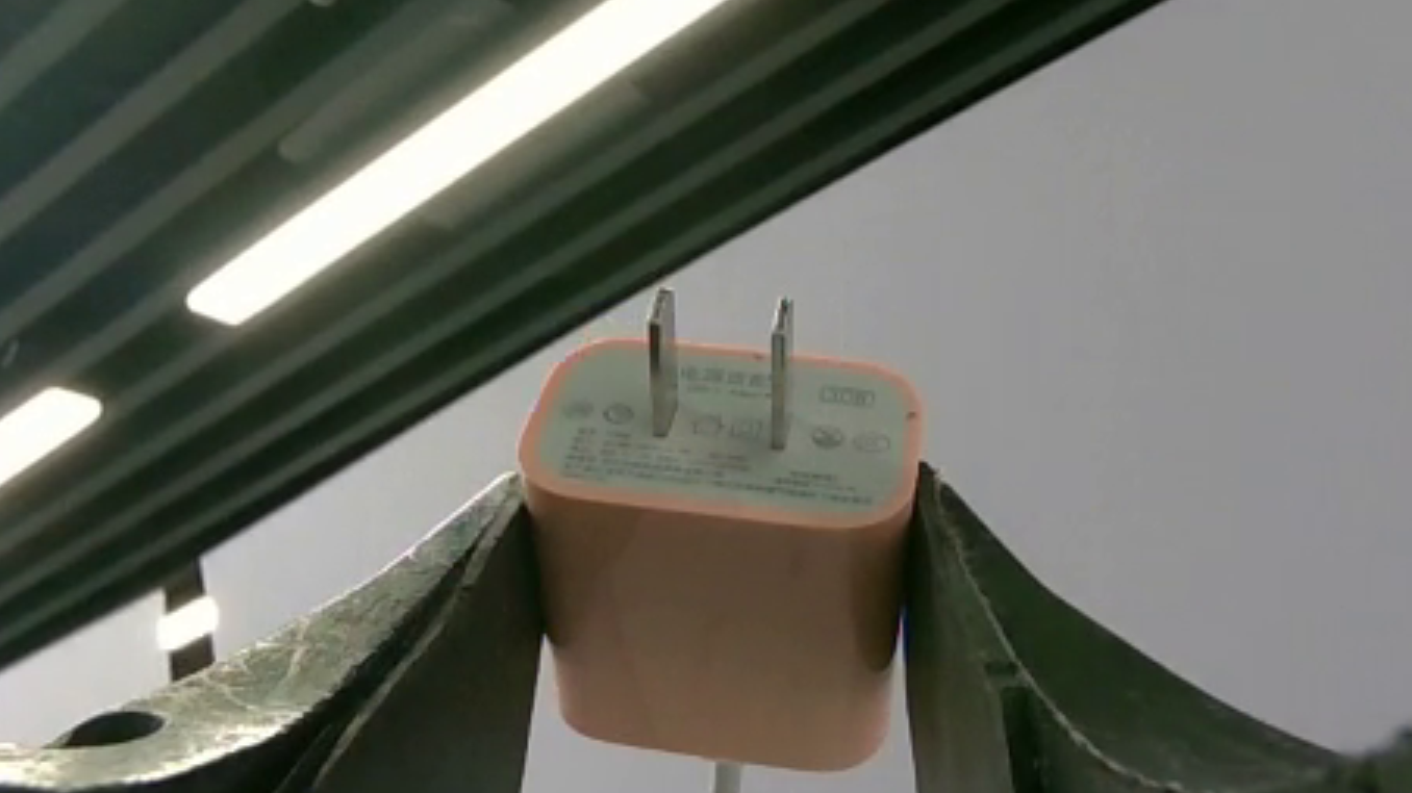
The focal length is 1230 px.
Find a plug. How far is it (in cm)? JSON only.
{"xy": [716, 488], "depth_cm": 12.5}
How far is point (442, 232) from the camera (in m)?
2.242
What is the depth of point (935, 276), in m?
0.642
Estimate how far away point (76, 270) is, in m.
2.079
